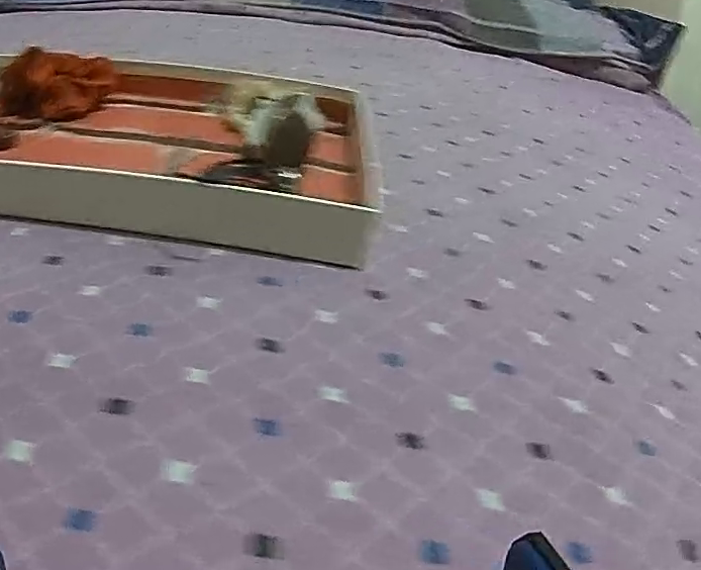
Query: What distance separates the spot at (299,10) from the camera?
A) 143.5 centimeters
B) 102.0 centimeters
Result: B
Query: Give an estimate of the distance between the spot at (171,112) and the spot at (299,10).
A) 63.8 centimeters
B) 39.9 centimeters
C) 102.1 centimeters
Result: A
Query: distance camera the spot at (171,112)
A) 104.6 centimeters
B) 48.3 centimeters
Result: B
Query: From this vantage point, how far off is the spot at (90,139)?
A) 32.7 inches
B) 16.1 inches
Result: B
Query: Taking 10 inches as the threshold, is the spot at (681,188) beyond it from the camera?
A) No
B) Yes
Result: B
